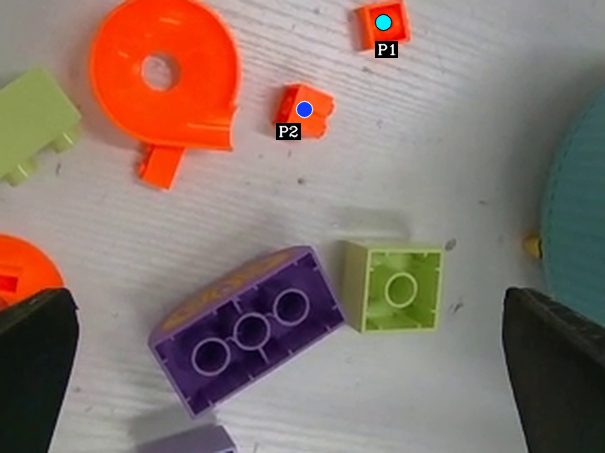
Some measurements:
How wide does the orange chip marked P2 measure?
1.9 centimeters wide.
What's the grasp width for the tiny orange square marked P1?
That'd be about 2.1 centimeters.
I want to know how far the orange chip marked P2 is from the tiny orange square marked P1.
Around 4.7 centimeters, point to point.
